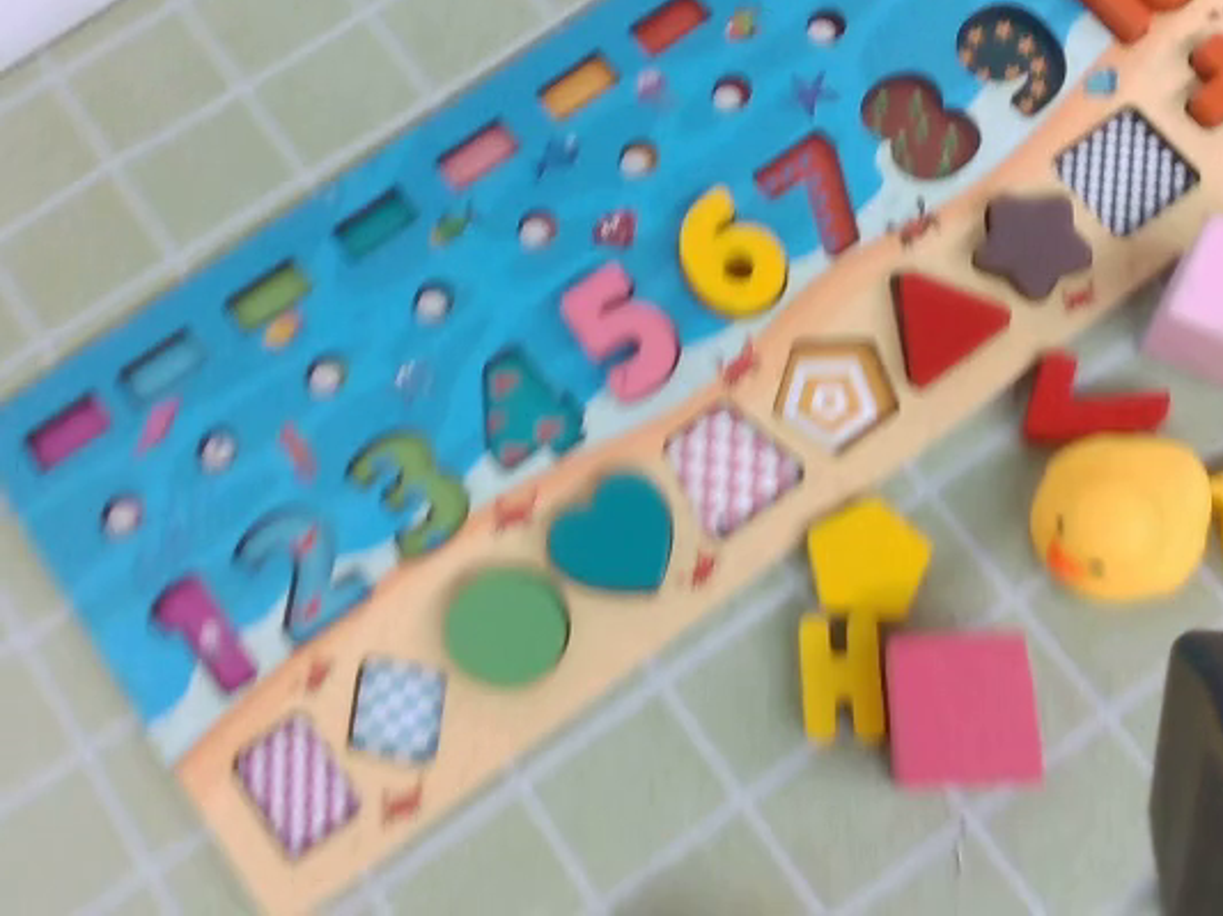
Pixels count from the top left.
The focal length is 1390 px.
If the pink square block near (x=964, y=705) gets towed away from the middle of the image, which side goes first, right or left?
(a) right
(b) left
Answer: (a)
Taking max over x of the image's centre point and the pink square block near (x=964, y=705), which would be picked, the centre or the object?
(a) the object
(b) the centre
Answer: (a)
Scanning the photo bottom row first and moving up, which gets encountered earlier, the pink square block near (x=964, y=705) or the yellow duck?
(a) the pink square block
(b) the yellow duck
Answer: (a)
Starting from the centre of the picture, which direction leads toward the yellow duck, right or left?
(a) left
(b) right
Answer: (b)
